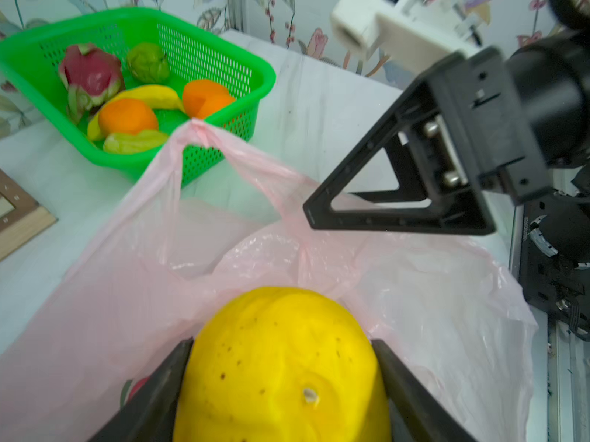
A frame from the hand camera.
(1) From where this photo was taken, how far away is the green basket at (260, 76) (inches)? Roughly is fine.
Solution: around 14 in
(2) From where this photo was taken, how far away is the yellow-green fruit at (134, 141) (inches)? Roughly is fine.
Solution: around 11 in
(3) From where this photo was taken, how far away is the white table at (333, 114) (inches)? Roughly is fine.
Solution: around 18 in
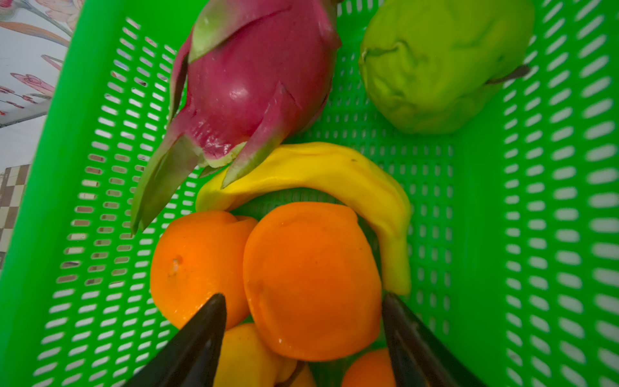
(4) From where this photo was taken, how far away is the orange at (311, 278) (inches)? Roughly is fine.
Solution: around 4 in
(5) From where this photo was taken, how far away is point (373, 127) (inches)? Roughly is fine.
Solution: around 6 in
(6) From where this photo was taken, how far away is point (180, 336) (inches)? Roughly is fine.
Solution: around 3 in
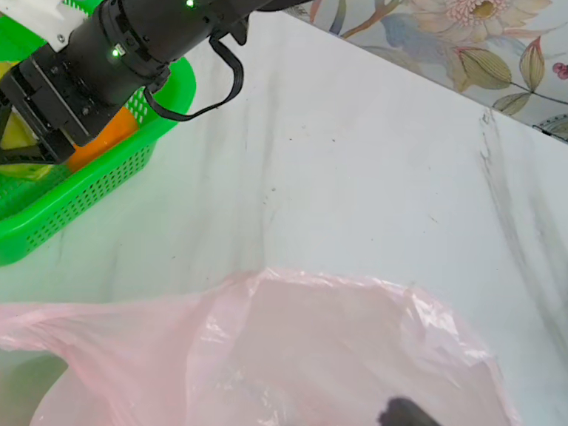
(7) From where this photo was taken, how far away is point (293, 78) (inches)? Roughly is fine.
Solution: around 24 in
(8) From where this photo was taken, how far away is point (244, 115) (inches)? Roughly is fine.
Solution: around 22 in
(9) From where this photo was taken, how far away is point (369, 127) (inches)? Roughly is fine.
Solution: around 23 in
